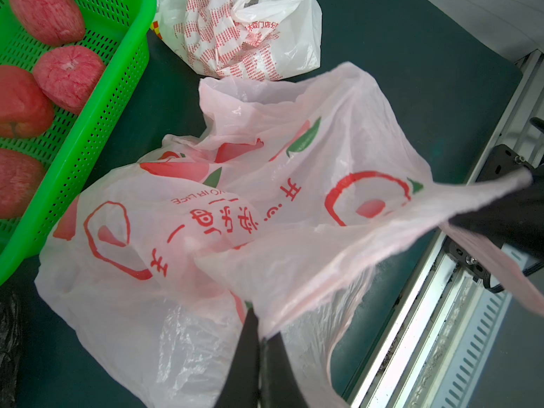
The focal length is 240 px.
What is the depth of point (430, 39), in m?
0.409
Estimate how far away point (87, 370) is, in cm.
27.2
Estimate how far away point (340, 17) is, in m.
0.394
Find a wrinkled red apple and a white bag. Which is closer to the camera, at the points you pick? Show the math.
Wrinkled red apple: at (7, 107), depth ≈ 24.6 cm
White bag: at (246, 32), depth ≈ 28.6 cm
Compare the depths: 24.6 < 28.6
Closer: wrinkled red apple
